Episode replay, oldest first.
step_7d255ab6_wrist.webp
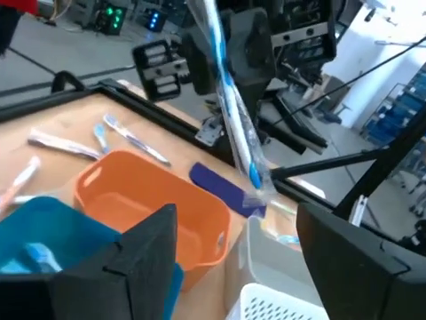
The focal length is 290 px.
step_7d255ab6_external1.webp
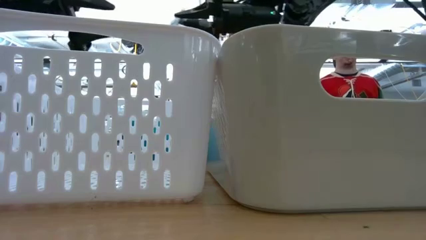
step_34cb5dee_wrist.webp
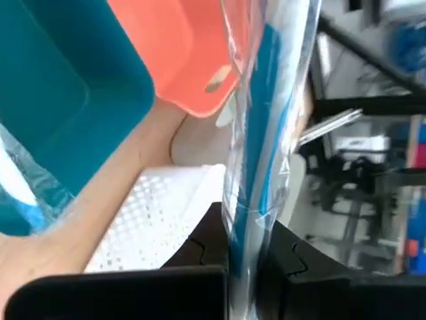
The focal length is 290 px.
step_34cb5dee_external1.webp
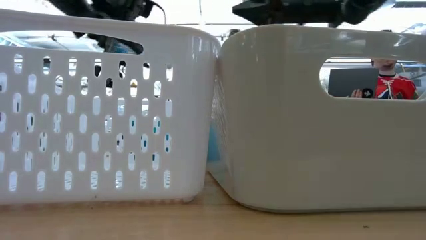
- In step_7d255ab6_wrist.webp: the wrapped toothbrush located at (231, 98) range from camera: 19.5 centimetres
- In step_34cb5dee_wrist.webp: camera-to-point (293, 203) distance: 41.7 centimetres
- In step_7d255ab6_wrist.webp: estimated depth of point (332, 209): 81.9 centimetres
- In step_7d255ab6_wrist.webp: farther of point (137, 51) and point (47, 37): point (47, 37)
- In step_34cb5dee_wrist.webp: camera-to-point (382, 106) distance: 62.8 centimetres
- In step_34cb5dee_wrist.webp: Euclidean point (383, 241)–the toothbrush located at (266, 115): 356.6 centimetres
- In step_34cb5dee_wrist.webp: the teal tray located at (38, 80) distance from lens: 19.3 centimetres
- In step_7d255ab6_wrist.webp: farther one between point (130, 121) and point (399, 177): point (399, 177)
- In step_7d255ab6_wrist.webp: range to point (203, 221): 46.2 centimetres
